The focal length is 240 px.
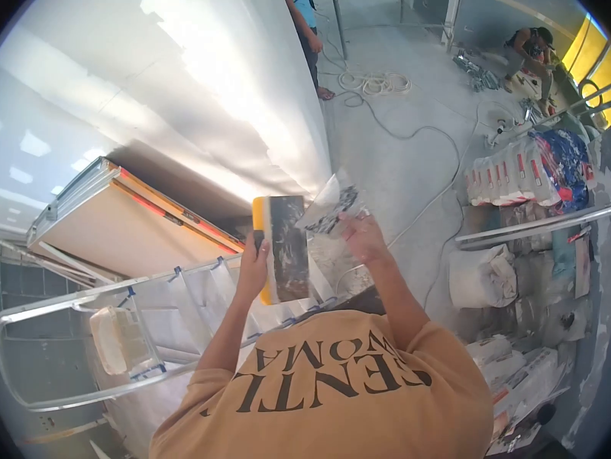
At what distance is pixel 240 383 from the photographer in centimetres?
30.7

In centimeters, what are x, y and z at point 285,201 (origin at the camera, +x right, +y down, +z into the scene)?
(-4.6, -6.5, 54.0)

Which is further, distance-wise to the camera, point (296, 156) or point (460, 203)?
point (460, 203)

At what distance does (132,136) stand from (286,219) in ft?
1.99

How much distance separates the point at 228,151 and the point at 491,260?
1.39m

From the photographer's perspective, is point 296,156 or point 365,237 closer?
point 365,237

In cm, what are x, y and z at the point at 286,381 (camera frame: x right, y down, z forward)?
(-2.9, 23.4, 30.8)

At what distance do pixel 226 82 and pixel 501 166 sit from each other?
1254 mm

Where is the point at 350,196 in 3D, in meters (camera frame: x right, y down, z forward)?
(0.096, -0.070, 0.486)

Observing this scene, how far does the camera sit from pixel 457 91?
144.7 centimetres

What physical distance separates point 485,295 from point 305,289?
1.15m

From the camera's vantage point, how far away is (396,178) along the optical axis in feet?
5.10

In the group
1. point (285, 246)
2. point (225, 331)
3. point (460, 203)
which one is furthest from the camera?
point (460, 203)

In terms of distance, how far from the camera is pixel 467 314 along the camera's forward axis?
3.897 ft

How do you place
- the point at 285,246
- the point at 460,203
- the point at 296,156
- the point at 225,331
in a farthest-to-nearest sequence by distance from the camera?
the point at 460,203, the point at 296,156, the point at 285,246, the point at 225,331

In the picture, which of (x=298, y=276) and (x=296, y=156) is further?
(x=296, y=156)

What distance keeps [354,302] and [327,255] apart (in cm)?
88.6

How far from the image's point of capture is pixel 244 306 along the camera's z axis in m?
0.46

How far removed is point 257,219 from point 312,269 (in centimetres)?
84.0

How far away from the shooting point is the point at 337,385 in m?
0.27

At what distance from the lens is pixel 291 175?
1135 millimetres

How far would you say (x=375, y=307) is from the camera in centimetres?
67.3

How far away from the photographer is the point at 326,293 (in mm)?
1328
